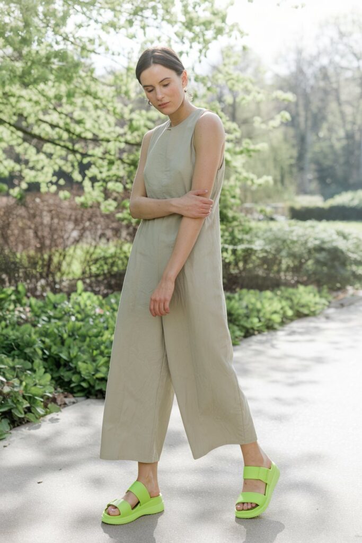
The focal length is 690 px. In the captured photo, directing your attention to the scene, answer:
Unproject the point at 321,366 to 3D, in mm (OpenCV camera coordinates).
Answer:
(1206, 814, 5891)

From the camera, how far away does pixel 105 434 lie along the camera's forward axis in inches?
118

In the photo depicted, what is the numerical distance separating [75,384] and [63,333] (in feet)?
2.84

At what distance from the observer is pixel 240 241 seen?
9953 millimetres

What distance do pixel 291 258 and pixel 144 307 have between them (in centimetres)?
822

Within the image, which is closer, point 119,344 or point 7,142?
point 119,344

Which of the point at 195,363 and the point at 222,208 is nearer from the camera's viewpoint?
the point at 195,363

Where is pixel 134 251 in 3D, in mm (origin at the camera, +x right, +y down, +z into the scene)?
(-202, -88, 2979)

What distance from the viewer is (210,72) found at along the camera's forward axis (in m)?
8.83

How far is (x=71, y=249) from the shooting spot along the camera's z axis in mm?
8727

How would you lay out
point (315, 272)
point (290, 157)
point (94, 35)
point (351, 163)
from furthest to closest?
point (351, 163), point (290, 157), point (315, 272), point (94, 35)

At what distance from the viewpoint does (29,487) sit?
327 cm

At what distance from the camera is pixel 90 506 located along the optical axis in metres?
3.05

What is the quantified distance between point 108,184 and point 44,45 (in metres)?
2.00

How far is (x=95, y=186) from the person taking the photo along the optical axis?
26.7 ft

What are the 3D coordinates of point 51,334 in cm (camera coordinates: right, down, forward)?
(-107, 52, 570)

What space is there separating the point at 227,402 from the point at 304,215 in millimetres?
30035

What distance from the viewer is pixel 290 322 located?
8461mm

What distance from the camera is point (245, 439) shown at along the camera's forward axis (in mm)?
2965

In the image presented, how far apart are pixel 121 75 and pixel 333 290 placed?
556 cm

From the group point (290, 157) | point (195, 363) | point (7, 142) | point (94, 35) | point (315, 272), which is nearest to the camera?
point (195, 363)

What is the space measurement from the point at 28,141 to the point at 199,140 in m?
6.71

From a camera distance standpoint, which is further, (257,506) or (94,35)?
(94,35)
